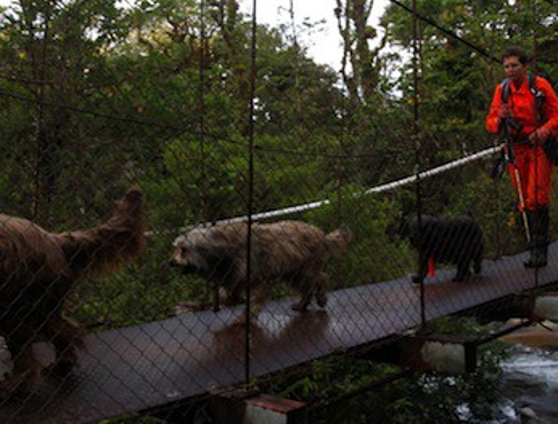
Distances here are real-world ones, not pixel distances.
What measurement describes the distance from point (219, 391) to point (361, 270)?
14.7 ft

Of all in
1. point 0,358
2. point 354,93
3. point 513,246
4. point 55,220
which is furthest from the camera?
point 354,93

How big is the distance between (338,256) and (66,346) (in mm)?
2557

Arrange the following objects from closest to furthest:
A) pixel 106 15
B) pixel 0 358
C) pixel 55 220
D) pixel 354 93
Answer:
pixel 0 358 < pixel 55 220 < pixel 106 15 < pixel 354 93

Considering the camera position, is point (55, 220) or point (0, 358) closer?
point (0, 358)

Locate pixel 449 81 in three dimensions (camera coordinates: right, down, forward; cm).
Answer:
(285, -220, 1213)

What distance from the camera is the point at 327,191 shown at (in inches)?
268

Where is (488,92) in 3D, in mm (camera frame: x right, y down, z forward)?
(3165, -1819, 11017)

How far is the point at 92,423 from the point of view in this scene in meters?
2.26

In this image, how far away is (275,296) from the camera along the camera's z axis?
5674mm

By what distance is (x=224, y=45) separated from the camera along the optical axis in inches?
513

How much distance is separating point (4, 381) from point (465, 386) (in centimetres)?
505

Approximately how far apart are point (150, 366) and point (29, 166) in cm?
232

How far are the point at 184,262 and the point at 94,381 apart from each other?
51.8 inches

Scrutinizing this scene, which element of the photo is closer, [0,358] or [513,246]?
[0,358]

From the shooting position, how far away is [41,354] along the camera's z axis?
3074mm

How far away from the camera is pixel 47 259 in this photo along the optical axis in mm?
2534

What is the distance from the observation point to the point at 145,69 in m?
5.94

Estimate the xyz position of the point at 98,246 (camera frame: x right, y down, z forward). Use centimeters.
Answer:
(-76, 15, 286)

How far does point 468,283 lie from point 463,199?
6.81ft

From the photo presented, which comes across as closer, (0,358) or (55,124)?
(0,358)

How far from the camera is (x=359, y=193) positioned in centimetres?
668

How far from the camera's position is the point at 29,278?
8.10 feet
